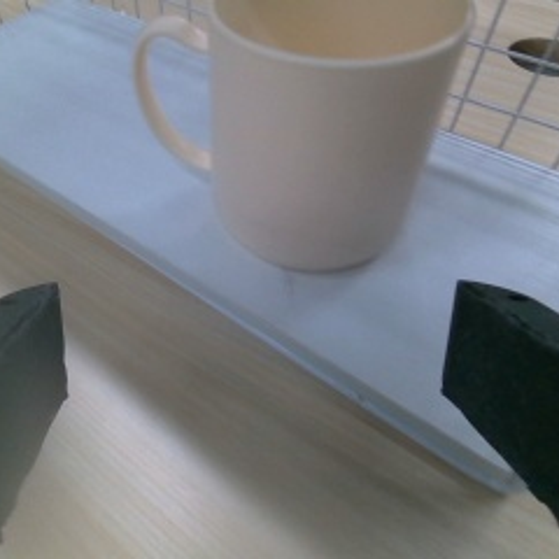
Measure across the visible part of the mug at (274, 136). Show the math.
Real size ≈ 10.5 cm
Endpoints: (159, 136), (432, 136)
Size in pixels = 432 − 159 = 273 px
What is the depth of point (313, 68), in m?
0.14
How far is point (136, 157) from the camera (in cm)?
25.9
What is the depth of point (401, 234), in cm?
21.9
